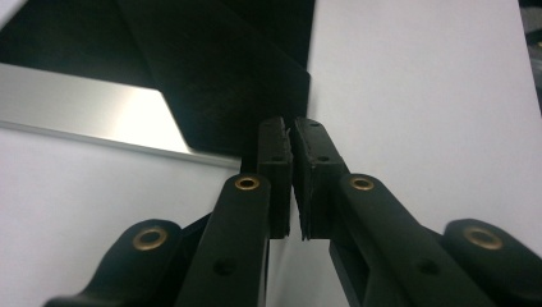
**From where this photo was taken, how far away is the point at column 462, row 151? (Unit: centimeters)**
I'd say 13.4 centimeters.

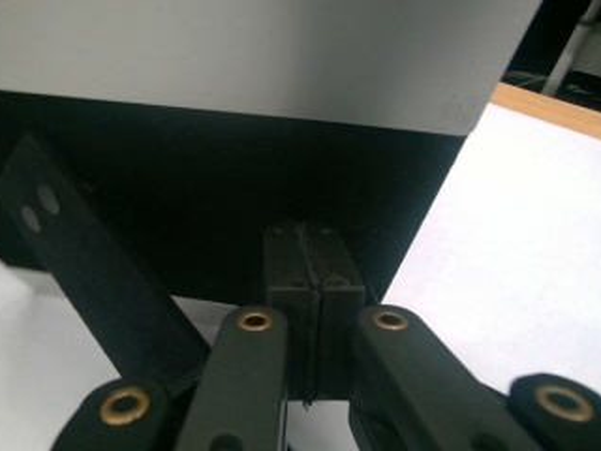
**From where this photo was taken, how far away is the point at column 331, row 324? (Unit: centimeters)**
I'd say 7.8 centimeters.

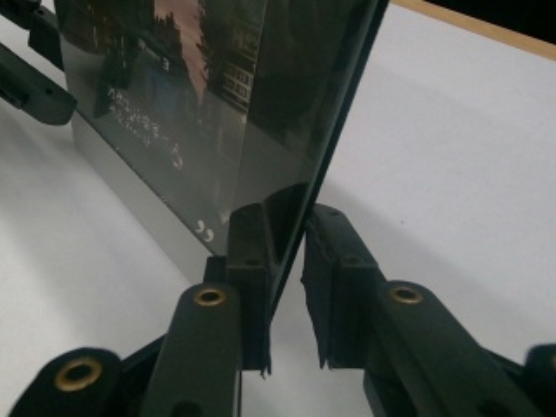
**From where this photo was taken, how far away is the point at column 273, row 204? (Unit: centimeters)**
I'd say 8.9 centimeters.

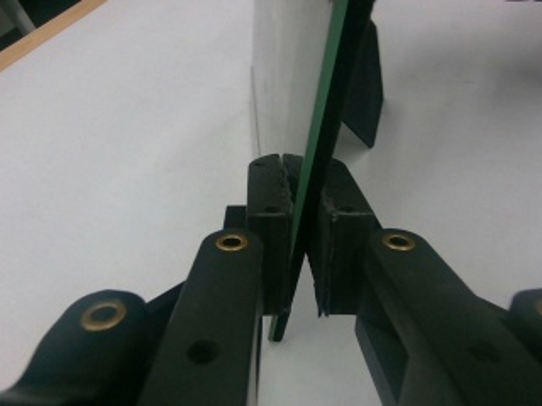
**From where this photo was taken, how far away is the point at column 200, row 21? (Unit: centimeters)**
I'd say 34.7 centimeters.

